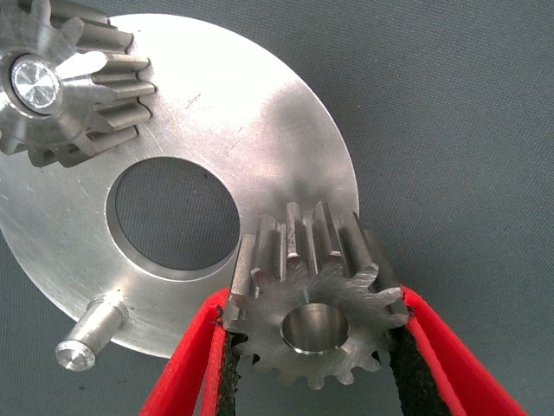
What's the depth of the surface at (323, 144) in this frame? (Unit: centimetres)
Answer:
10.9 centimetres
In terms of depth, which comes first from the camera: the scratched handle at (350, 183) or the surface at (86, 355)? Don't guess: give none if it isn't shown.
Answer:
none
How far does the surface at (325, 332) sit from the gear at (314, 294)? (Unit: centimetres)
Don't guess: give none if it isn't shown.
Answer:
1.4 centimetres
